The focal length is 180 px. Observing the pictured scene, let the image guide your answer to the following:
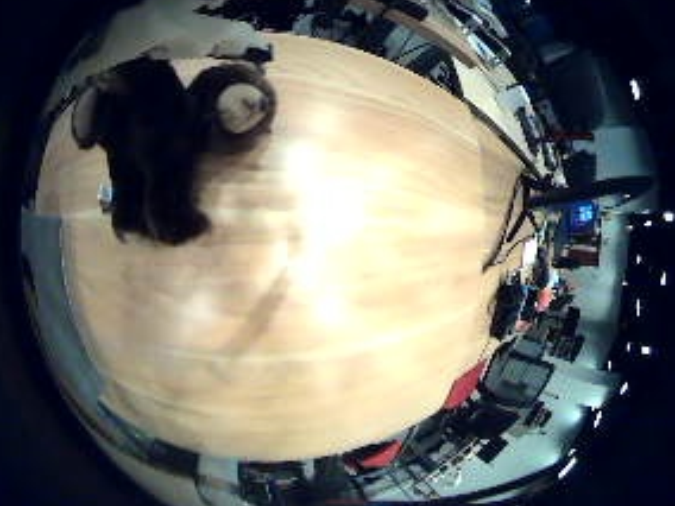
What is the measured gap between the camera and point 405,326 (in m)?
0.244

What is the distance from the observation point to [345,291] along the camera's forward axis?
0.207 metres

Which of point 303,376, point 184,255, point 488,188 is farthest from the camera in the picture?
point 488,188

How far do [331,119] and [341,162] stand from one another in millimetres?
55

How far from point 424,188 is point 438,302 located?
0.180 metres

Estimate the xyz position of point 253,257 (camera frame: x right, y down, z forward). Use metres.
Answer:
(-0.084, 0.007, 0.171)

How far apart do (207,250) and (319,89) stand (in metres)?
0.224

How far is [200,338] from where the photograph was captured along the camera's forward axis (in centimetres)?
16.3

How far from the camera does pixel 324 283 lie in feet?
0.648

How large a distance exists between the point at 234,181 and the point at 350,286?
169 mm

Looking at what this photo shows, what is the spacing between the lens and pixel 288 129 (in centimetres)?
15.9

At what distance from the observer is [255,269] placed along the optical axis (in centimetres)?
17.3

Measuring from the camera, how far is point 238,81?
7.7 centimetres

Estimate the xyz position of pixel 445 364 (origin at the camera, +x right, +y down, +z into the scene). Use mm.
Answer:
(218, 240, 302)

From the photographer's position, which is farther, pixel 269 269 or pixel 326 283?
pixel 326 283

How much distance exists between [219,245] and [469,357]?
0.663m

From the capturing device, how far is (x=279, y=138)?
15.8 centimetres

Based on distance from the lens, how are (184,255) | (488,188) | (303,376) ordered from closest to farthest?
1. (184,255)
2. (303,376)
3. (488,188)

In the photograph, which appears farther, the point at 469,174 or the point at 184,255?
the point at 469,174

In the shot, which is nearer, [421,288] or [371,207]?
[371,207]

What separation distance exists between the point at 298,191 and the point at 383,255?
125 mm

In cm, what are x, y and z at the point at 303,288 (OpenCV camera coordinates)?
(-3.7, 3.9, 19.1)

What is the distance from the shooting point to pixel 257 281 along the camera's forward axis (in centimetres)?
17.6
